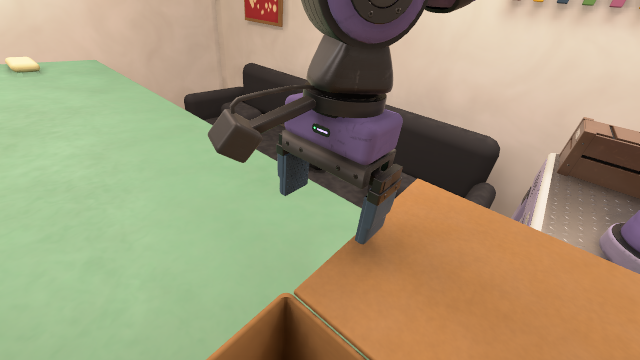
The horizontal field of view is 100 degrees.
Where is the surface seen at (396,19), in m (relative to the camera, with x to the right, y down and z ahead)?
(0.048, -0.101, 0.170)

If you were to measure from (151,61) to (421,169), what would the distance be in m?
2.835

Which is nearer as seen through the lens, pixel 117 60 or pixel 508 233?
pixel 508 233

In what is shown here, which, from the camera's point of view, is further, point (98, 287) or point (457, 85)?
point (457, 85)

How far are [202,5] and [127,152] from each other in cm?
274.9

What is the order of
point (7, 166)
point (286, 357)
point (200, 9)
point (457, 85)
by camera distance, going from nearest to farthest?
1. point (286, 357)
2. point (7, 166)
3. point (457, 85)
4. point (200, 9)

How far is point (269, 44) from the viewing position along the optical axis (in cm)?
271.2

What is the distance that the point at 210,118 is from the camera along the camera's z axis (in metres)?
2.523

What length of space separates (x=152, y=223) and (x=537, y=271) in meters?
0.735

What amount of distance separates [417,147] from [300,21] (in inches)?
61.90

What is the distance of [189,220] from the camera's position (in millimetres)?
681

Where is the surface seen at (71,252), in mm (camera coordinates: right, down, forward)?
(-520, 152, 568)

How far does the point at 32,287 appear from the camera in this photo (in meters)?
0.496

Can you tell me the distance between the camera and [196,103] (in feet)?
7.746

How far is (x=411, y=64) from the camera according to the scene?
1.907 m

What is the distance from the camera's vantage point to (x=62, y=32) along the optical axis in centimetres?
221.6

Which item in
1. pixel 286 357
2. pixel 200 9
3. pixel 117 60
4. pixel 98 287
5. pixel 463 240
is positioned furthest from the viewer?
pixel 200 9

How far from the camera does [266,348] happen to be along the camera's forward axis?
0.240 metres

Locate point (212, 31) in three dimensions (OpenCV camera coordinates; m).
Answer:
(-1.234, -1.704, 3.115)

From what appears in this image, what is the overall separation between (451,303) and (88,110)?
60.10 inches

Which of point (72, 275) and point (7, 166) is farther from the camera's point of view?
point (7, 166)

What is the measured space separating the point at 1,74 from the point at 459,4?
226.6 cm

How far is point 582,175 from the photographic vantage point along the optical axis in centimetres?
85.5
